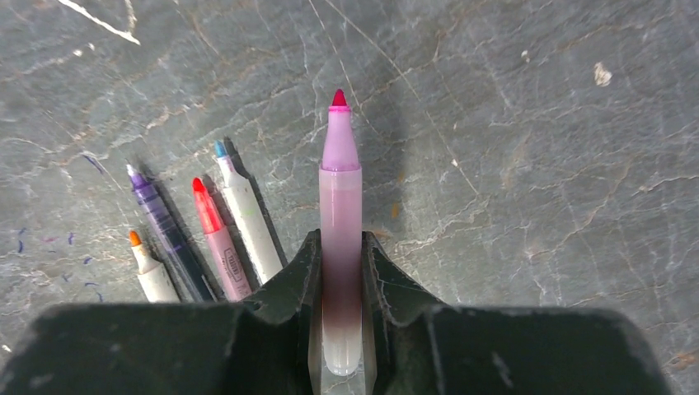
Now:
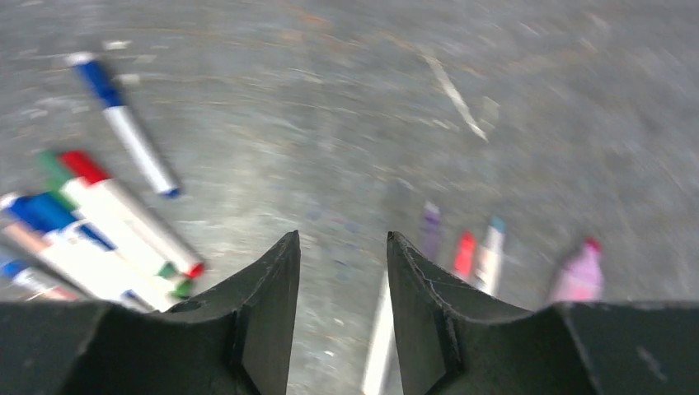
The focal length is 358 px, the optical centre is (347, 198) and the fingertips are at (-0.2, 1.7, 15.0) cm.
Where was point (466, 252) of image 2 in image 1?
[207, 203]
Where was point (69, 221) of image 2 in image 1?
out of view
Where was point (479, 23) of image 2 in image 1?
out of view
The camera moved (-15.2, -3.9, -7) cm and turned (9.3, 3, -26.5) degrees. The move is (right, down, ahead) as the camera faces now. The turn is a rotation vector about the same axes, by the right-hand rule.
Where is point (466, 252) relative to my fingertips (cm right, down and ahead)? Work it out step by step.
In image 1: (207, 203)
Lens distortion: small
Corrected for the turn = (207, 203) rotated by (-9.3, -3, 26.5) degrees = (185, 191)
Disparity in x = 185 − 466 = -281 px
Pixels from centre = 185 − 347 = -162 px
Depth = (focal length × move right − pixels from centre × move ahead) / disparity = (358 × (-15.2) − (-162) × (-7)) / (-281) = (-5441.6 − 1134) / (-281) = -6575.6 / (-281) = 23.4 cm
Right of the camera = (x − centre x) × depth / focal length = (466 − 347) × 23.4 / 358 = 7.8 cm
Down from the camera = (y − centre y) × depth / focal length = (252 − 198) × 23.4 / 358 = 3.5 cm
From the fingertips = (right, down, depth) − fingertips = (7.8, 3.5, 23.4) − (-0.2, 1.7, 15.0) = (8.0, 1.8, 8.4) cm
Would the fingertips close on that exact spot? no
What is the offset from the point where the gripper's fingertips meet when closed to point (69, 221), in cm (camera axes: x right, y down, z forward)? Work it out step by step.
In image 1: out of view, so can't triangulate
Depth by eye ≈ 24.2 cm
Right of the camera ≈ -19.1 cm
Down from the camera ≈ 1.6 cm
From the fingertips = (right, down, depth) − fingertips = (-19.1, 1.6, 24.2) − (-0.2, 1.7, 15.0) = (-18.9, -0.1, 9.2) cm
Would the fingertips close on that exact spot? no
